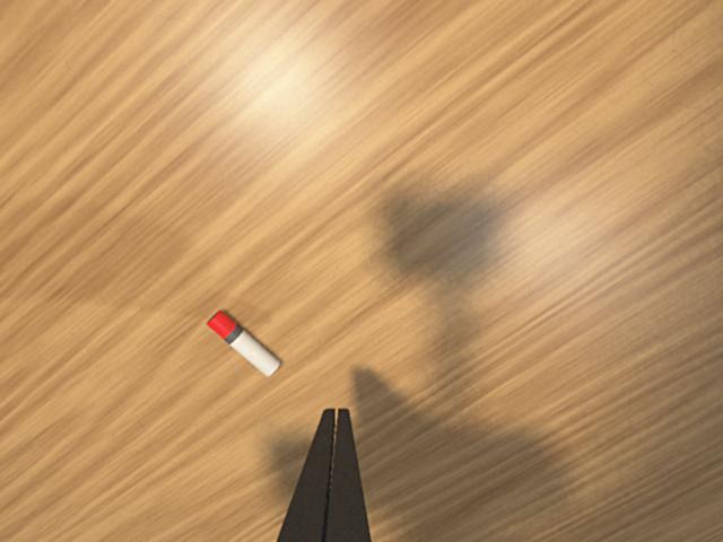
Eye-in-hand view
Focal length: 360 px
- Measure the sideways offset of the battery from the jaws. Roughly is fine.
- left: 2 in
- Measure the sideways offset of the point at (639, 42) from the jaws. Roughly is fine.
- right: 5 in
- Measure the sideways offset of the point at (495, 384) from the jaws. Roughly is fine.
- right: 4 in
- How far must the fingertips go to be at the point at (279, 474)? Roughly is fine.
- approx. 5 in
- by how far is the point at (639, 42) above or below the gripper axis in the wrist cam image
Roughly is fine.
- up: 6 in
